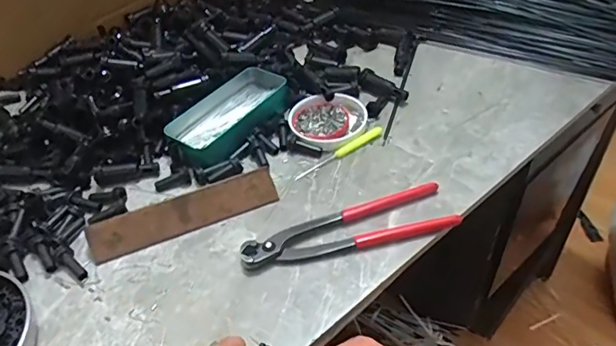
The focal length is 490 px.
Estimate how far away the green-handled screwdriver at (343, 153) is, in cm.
53.0
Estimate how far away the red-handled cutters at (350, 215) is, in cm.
44.3
